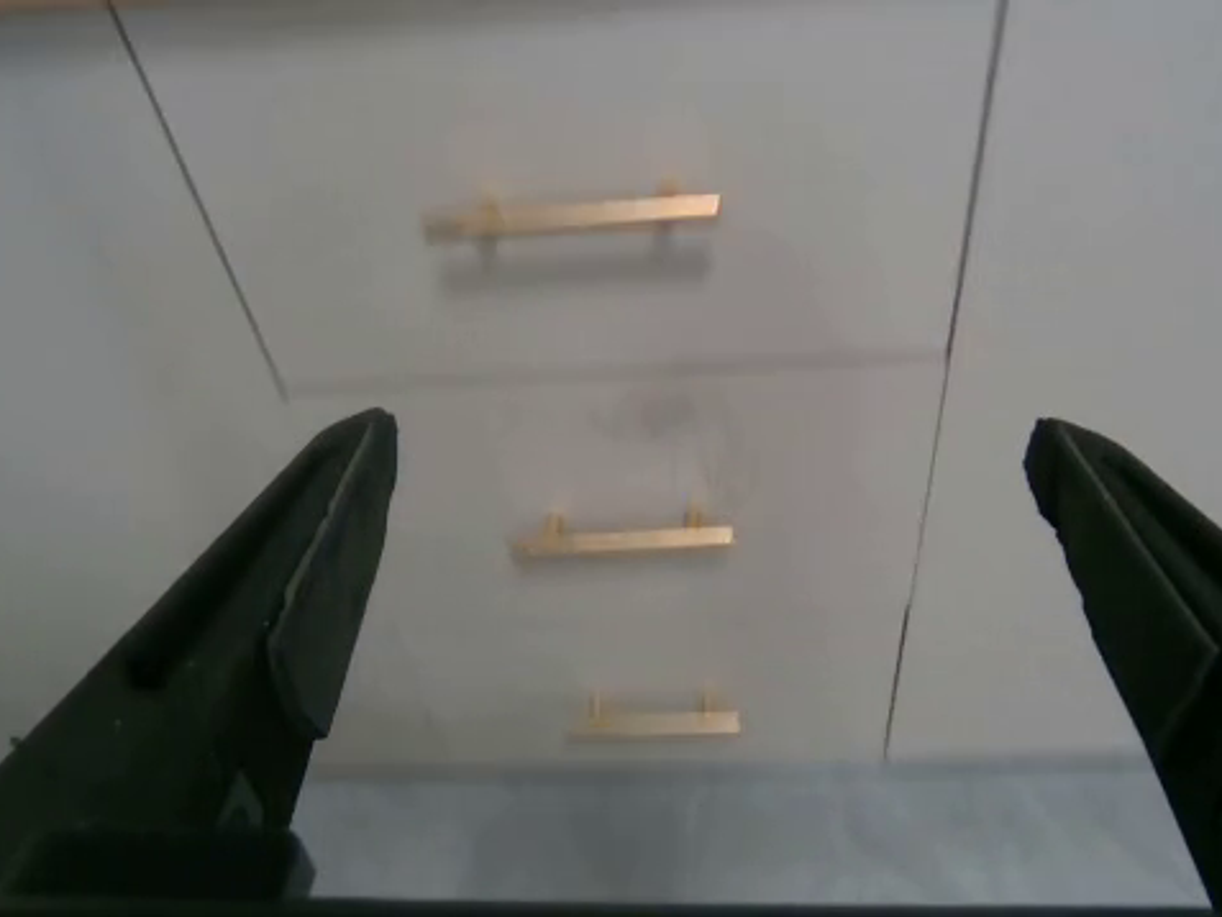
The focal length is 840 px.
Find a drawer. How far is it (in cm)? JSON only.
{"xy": [367, 113], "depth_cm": 41.0}
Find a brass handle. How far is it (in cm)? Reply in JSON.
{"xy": [554, 541], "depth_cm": 59.4}
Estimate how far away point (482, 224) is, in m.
0.442
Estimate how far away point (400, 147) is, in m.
0.422
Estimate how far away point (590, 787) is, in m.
0.864
